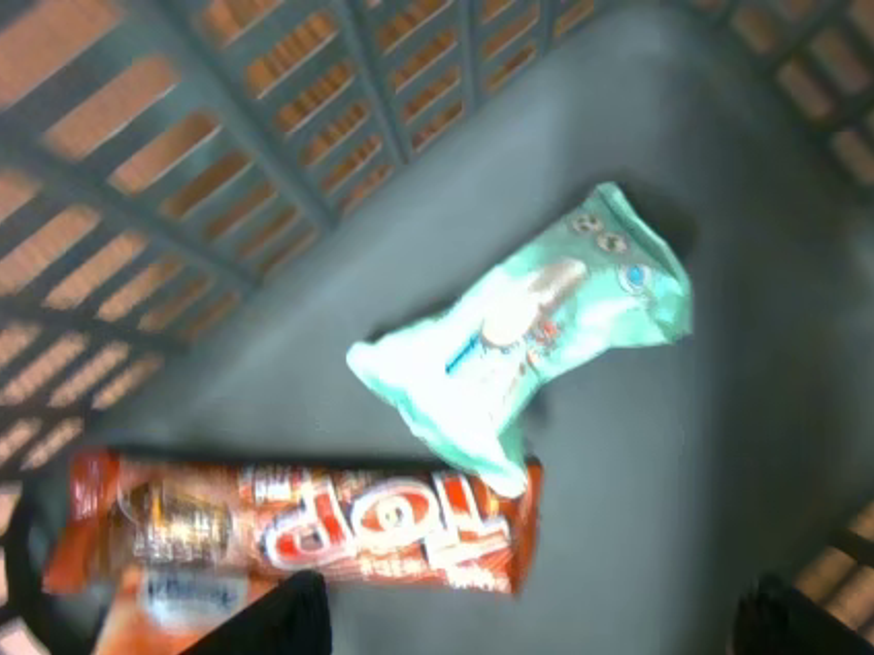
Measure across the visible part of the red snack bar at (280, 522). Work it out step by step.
Physical size ≈ 17.3 cm
Endpoints: (71, 522), (534, 522)
Size in pixels = 534 - 71 = 463 px
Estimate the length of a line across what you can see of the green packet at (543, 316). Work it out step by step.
Physical size ≈ 11.5 cm
Endpoints: (417, 436), (641, 223)
Size in pixels = sqrt((641 - 417)^2 + (436 - 223)^2) = 309 px
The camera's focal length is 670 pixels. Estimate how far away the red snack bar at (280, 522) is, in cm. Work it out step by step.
Distance from the camera = focal length * physical size / size in pixels = 670 * 17.3 / 463 = 25.0 cm
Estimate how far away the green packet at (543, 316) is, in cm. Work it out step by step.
Distance from the camera = focal length * physical size / size in pixels = 670 * 11.5 / 309 = 24.9 cm
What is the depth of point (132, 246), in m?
0.173
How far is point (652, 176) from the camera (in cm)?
28.7
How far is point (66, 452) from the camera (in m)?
0.244
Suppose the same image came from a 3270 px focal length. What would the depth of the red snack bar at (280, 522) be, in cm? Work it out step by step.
Distance from the camera = focal length * physical size / size in pixels = 3270 * 17.3 / 463 = 122.2 cm
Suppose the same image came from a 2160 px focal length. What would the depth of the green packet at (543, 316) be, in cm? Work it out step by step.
Distance from the camera = focal length * physical size / size in pixels = 2160 * 11.5 / 309 = 80.4 cm
